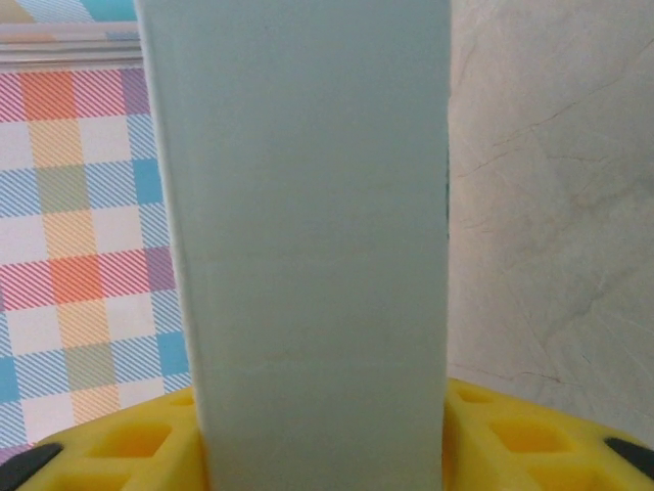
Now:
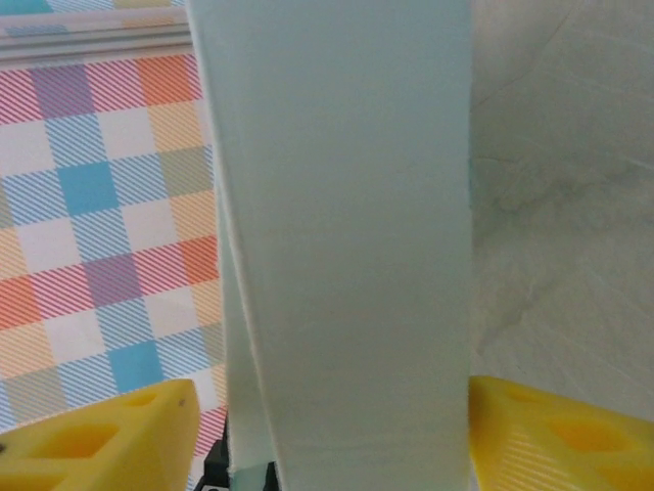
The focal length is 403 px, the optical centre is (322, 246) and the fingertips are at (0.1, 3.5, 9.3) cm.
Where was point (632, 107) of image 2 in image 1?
out of view
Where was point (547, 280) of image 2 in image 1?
[621, 270]
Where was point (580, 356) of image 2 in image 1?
[652, 342]
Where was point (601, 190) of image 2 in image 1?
out of view
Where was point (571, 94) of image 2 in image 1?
out of view
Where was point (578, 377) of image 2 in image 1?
[648, 364]
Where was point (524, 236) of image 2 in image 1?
[600, 230]
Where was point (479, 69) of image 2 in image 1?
[569, 74]
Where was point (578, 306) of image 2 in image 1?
[653, 293]
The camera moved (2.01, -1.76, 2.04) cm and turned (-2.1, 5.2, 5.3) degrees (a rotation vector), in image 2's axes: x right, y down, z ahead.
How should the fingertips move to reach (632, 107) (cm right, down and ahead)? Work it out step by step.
In image 1: out of view, so can't triangulate
Depth by eye ≈ 9.7 cm
Right of the camera = (x - centre x) × depth / focal length = (632 - 322) × 9.7 / 403 = 7.5 cm
Down from the camera = (y - centre y) × depth / focal length = (107 - 246) × 9.7 / 403 = -3.3 cm
Offset = (right, down, depth) - fingertips = (7.5, -3.3, 9.7) - (0.1, 3.5, 9.3) = (7.4, -6.8, 0.4) cm
Between the fingers? no
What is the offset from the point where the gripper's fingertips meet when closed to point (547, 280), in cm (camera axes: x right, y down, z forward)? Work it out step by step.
In image 1: (621, 270)
Lens distortion: small
Corrected for the turn = (621, 270) rotated by (2.1, -5.2, -5.3) degrees = (568, 230)
Shift in y = 230 - 280 = -50 px
Pixels from centre = 230 - 246 = -16 px
Depth = (focal length × move down - pixels from centre × move ahead) / shift = (403 × (-1.76) - (-16) × 2.04) / (-50) = (-709.28 - (-32.64)) / (-50) = -676.64 / (-50) = 13.5 cm
Right of the camera = (x - centre x) × depth / focal length = (547 - 322) × 13.5 / 403 = 7.5 cm
Down from the camera = (y - centre y) × depth / focal length = (280 - 246) × 13.5 / 403 = 1.1 cm
Offset = (right, down, depth) - fingertips = (7.5, 1.1, 13.5) - (0.1, 3.5, 9.3) = (7.4, -2.4, 4.2) cm
Between the fingers? no
